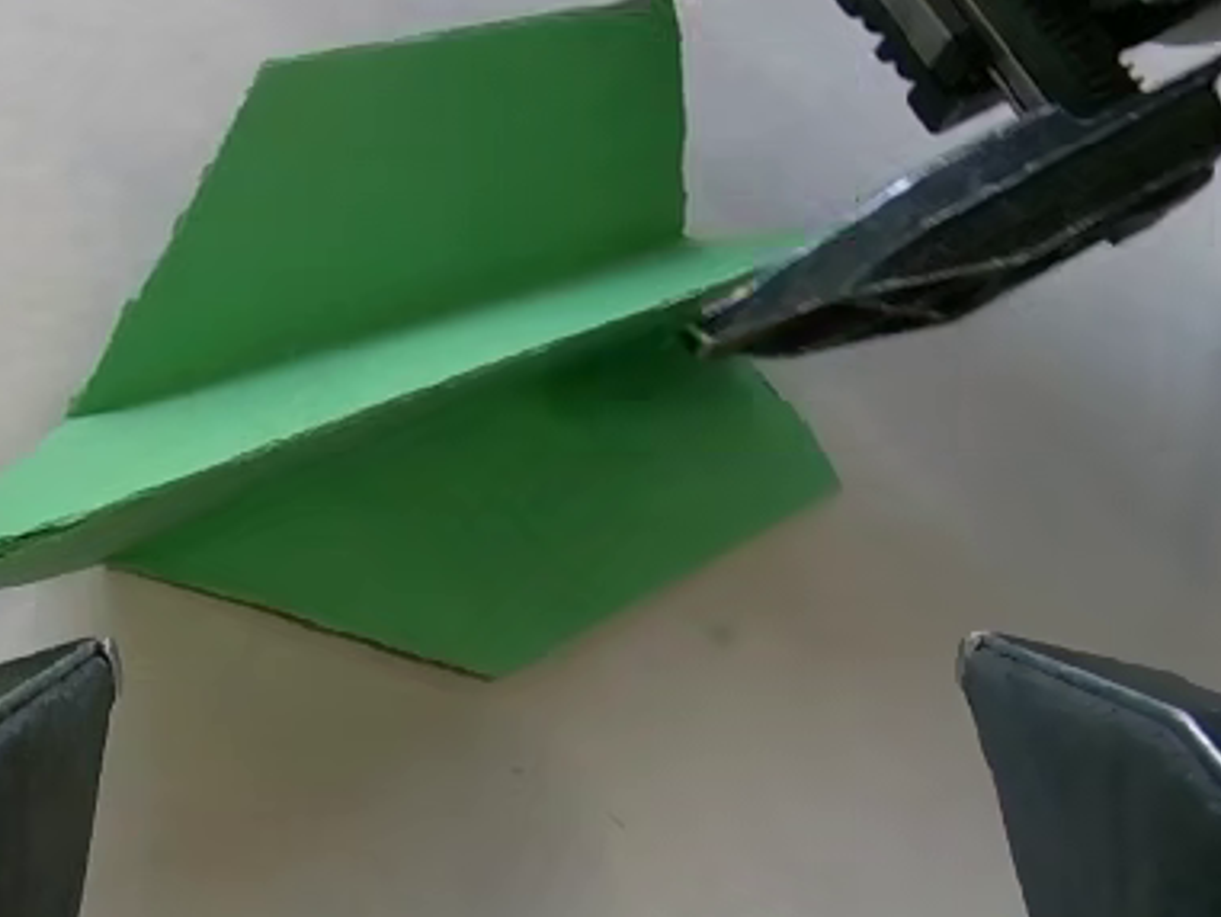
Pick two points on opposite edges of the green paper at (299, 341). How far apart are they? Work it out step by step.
Physical size ≈ 6.4 cm
Edge pixels: (254, 86), (351, 632)
Size in pixels = sqrt((351 - 254)^2 + (632 - 86)^2) = 555 px
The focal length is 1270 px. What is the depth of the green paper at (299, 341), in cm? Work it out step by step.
Depth = focal length * physical size / size in pixels = 1270 * 6.4 / 555 = 14.6 cm
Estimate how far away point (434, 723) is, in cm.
14.9
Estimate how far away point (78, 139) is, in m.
0.17
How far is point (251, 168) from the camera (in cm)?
14.8
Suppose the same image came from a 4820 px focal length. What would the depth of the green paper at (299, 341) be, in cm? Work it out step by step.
Depth = focal length * physical size / size in pixels = 4820 * 6.4 / 555 = 55.6 cm
